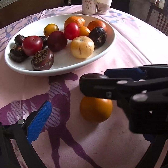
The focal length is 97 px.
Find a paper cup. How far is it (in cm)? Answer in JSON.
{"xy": [104, 5], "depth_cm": 33.4}
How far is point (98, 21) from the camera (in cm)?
19.2
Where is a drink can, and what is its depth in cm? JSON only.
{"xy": [89, 5], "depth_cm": 33.1}
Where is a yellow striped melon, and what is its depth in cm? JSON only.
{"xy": [82, 47], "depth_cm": 14.5}
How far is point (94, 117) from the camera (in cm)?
9.8
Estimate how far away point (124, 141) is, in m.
0.092
